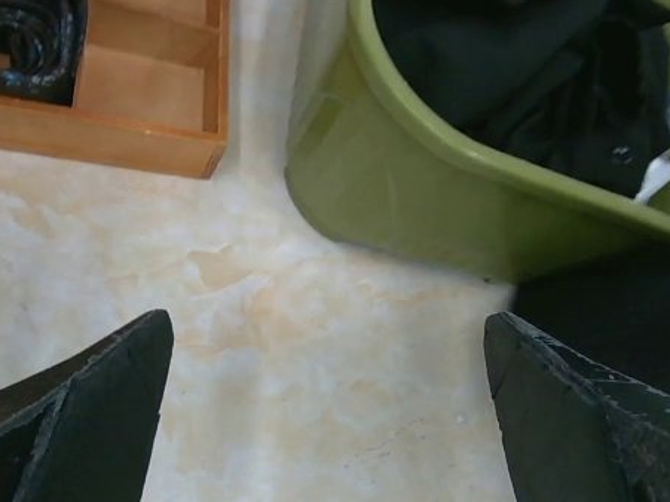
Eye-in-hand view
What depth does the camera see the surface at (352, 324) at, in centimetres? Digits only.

40.4

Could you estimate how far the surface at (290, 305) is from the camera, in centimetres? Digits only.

38.9

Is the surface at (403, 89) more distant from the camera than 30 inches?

no

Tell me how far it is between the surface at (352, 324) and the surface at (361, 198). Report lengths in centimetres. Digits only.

10.0

